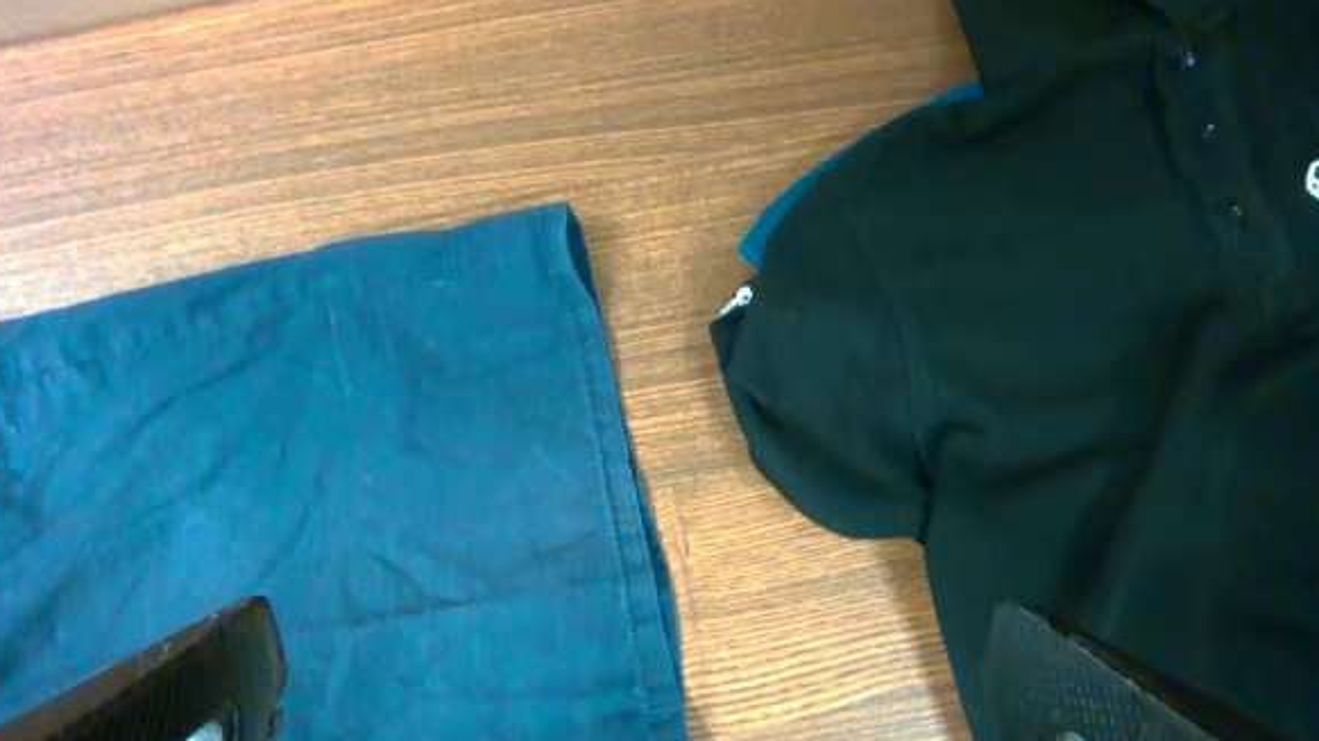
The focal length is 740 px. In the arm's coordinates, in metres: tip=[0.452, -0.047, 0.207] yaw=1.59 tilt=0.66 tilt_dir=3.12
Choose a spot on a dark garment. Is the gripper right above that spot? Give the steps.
Dark garment: pixel (311, 429)
Spot straight below the gripper: (636, 573)
Offset right in the picture: about -0.140 m
Offset up in the picture: about 0.059 m
Picture right, in the arm's axes = (cos(yaw), sin(yaw)) = (cos(1.59), sin(1.59)) = (-0.019, 1.000)
Picture up, in the arm's axes = (-sin(yaw), cos(yaw)) = (-1.000, -0.019)
Move = offset right * picture right + offset up * picture up = -0.140 * (-0.019, 1.000) + 0.059 * (-1.000, -0.019) = (-0.056, -0.141) m
Goal = tip + move = (0.452, -0.047) + (-0.056, -0.141) = (0.396, -0.188) m
Length of the move = sqrt((-0.056)^2 + (-0.141)^2) = 0.152 m
Lined up (within 0.02 m)? 0.152 >= 0.02, so no
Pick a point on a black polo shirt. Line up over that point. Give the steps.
Black polo shirt: pixel (1048, 336)
Spot straight below the gripper: (636, 573)
Offset right in the picture: about 0.170 m
Offset up in the picture: about 0.097 m
Picture right, in the arm's axes = (cos(yaw), sin(yaw)) = (cos(1.59), sin(1.59)) = (-0.019, 1.000)
Picture up, in the arm's axes = (-sin(yaw), cos(yaw)) = (-1.000, -0.019)
Move = offset right * picture right + offset up * picture up = 0.170 * (-0.019, 1.000) + 0.097 * (-1.000, -0.019) = (-0.100, 0.168) m
Goal = tip + move = (0.452, -0.047) + (-0.100, 0.168) = (0.352, 0.121) m
Length of the move = sqrt((-0.100)^2 + 0.168^2) = 0.196 m
Lined up before moving (within 0.02 m)? 0.196 >= 0.02, so no
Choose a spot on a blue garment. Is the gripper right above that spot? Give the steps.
Blue garment: pixel (966, 94)
Spot straight below the gripper: (636, 573)
Offset right in the picture: about 0.151 m
Offset up in the picture: about 0.215 m
Picture right, in the arm's axes = (cos(yaw), sin(yaw)) = (cos(1.59), sin(1.59)) = (-0.019, 1.000)
Picture up, in the arm's axes = (-sin(yaw), cos(yaw)) = (-1.000, -0.019)
Move = offset right * picture right + offset up * picture up = 0.151 * (-0.019, 1.000) + 0.215 * (-1.000, -0.019) = (-0.218, 0.147) m
Goal = tip + move = (0.452, -0.047) + (-0.218, 0.147) = (0.234, 0.100) m
Length of the move = sqrt((-0.218)^2 + 0.147^2) = 0.263 m
Lined up (within 0.02 m)? 0.263 >= 0.02, so no
